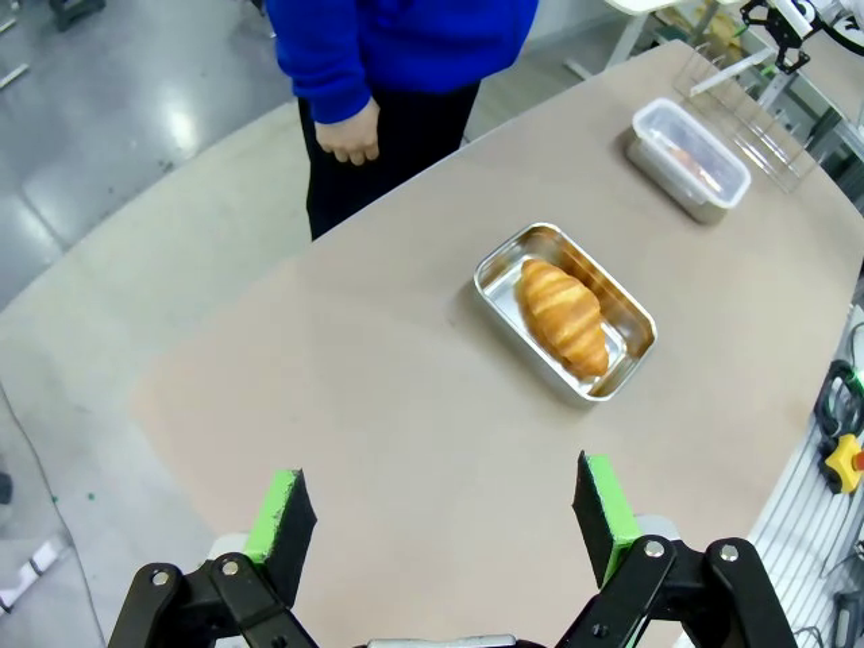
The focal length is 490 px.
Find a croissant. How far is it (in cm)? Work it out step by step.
Position in the image: (562, 311)
Edge pixels: (521, 273), (608, 360)
Apparent span = √((608 − 521)² + (360 − 273)²) = 123 px
Physical span ≈ 13.2 cm
Distance from the camera = focal length × physical span ÷ apparent span = 490 × 13.2 ÷ 123 = 52.6 cm
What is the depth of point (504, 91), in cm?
196.0
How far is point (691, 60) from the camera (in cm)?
82.0
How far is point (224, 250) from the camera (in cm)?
151.7
